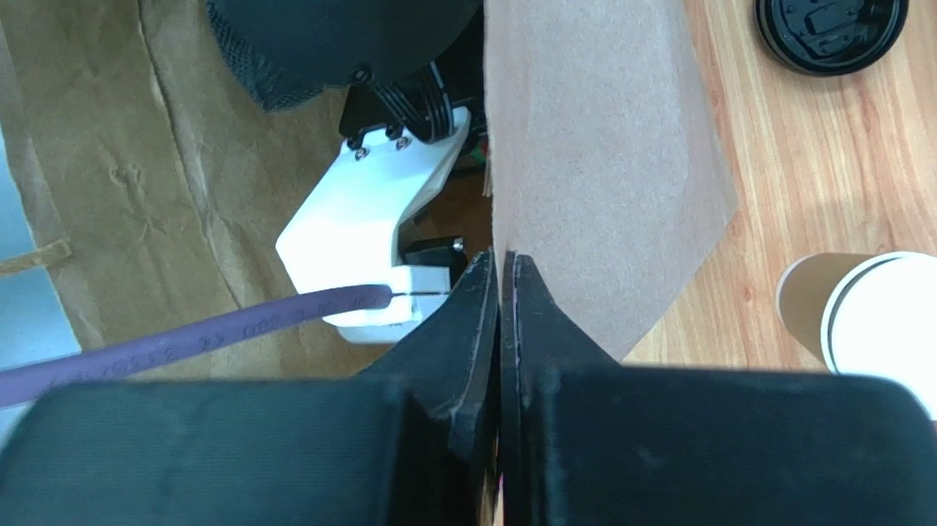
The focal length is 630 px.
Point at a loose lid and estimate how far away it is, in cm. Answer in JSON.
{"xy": [832, 1], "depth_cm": 40.4}
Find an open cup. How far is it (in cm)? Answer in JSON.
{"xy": [901, 329], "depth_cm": 32.5}
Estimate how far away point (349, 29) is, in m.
0.119
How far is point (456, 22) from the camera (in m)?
0.130
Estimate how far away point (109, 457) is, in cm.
3.2
